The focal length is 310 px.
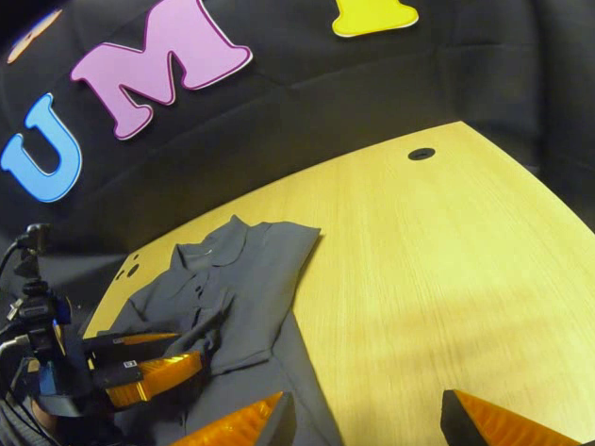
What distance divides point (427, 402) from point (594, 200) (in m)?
0.56

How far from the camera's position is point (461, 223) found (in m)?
0.33

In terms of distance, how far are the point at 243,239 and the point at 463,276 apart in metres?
0.40

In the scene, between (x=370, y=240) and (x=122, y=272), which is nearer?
(x=370, y=240)

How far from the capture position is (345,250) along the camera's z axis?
0.40m

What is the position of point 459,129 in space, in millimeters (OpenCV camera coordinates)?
(336, -247, 567)

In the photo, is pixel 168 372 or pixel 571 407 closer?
pixel 571 407

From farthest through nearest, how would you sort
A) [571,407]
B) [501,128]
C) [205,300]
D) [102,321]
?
1. [102,321]
2. [501,128]
3. [205,300]
4. [571,407]

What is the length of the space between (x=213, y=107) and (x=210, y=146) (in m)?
0.11

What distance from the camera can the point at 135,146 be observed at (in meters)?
0.63

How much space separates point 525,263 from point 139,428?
535 millimetres

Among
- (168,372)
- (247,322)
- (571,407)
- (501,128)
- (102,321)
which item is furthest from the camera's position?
(102,321)

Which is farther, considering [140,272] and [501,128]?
[140,272]

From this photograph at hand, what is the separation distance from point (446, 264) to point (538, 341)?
5.54 inches

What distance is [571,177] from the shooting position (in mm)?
430

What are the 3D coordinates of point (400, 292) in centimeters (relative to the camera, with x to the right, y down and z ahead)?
(10.6, 8.1, 29.3)

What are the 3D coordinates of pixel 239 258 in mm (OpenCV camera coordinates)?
(-104, 69, 525)

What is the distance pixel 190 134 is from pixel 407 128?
48.3 centimetres

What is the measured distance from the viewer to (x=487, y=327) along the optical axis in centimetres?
20.6

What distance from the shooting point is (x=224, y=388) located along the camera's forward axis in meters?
0.28

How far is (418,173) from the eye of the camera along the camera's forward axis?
1.591ft

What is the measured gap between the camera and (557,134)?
0.44m

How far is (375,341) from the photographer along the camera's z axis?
0.841 feet
